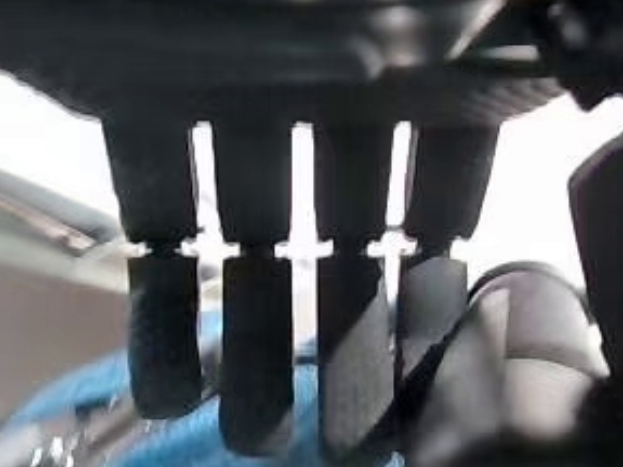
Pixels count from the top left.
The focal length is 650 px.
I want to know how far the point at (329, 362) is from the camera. 10.6 centimetres.
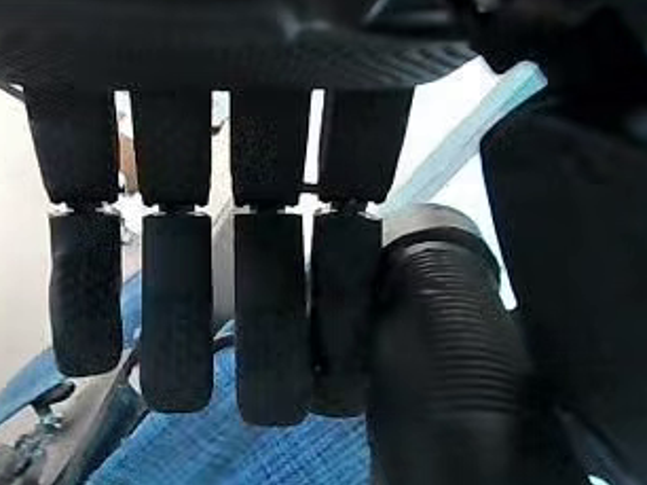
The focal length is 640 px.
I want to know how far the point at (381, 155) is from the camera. 10.7 centimetres.
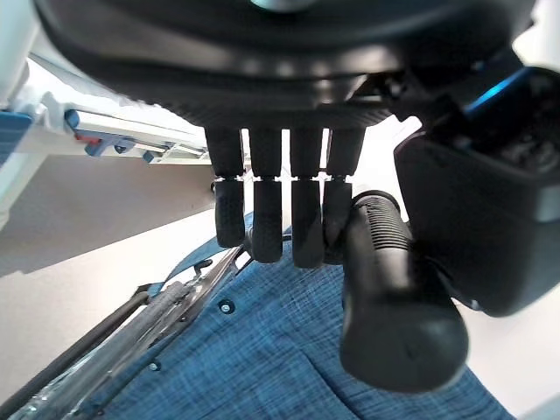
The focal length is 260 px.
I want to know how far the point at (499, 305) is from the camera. 6.1 centimetres.
